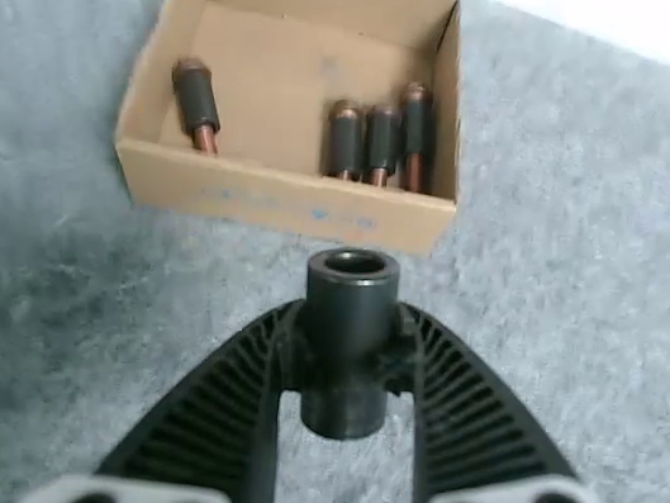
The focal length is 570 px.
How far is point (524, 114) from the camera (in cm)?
37.3
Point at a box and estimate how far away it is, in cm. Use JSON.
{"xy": [297, 28], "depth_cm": 36.0}
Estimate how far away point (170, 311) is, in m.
0.26
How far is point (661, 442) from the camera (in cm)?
28.4
